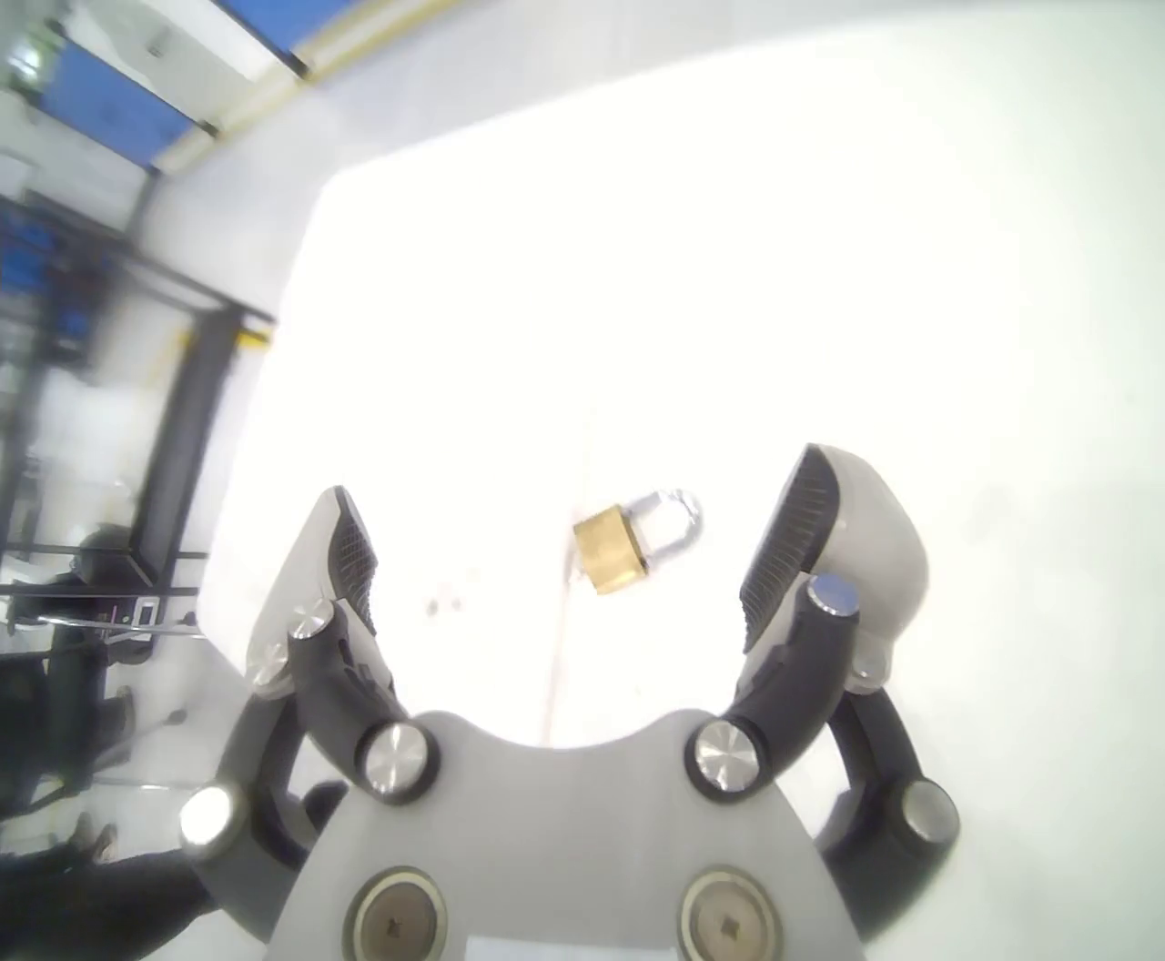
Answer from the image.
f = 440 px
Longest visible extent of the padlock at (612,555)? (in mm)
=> Approx. 76 millimeters
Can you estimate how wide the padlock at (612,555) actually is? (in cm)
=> Approx. 4.0 centimeters
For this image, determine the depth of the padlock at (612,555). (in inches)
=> Approx. 10.1 inches
